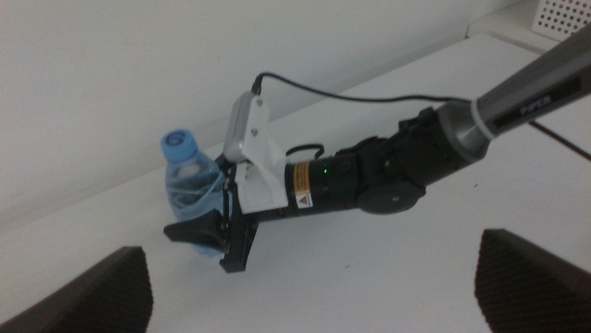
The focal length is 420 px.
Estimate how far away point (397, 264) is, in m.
0.50
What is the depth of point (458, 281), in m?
0.48
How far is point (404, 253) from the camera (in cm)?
51.1
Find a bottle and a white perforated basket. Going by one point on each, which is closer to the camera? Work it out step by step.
Bottle: pixel (196, 178), depth ~ 41.3 cm
White perforated basket: pixel (563, 15), depth ~ 89.7 cm
Comparison: 41.3 < 89.7
Answer: bottle
